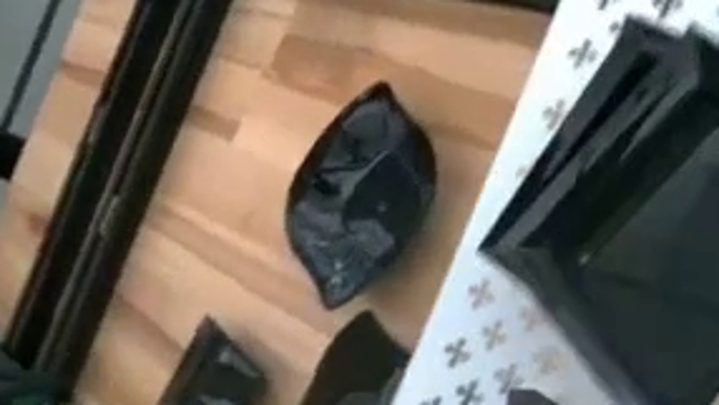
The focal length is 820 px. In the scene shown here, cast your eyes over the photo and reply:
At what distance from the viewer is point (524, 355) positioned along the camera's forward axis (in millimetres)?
193

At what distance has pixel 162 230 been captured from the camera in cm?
51.5

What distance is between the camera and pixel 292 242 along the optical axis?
407 mm

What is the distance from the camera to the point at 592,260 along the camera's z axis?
17.2 cm

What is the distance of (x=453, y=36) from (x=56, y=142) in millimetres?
342

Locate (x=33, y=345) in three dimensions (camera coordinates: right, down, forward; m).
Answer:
(-0.220, 0.097, 0.546)

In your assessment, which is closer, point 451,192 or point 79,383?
point 451,192

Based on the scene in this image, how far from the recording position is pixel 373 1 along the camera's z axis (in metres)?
0.46

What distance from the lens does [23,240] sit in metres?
0.61

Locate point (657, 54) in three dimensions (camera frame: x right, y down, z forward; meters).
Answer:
(0.062, -0.031, 0.174)

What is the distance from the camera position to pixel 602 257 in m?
0.17

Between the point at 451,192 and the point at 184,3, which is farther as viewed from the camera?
the point at 184,3

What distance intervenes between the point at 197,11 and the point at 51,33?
7.133 ft

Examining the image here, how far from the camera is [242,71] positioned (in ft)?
1.67

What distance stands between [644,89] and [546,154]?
0.082 feet

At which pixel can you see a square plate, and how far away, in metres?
(715, 210), 0.161 metres

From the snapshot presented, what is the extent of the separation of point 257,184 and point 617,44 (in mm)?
313

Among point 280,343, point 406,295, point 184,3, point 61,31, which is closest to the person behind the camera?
point 406,295
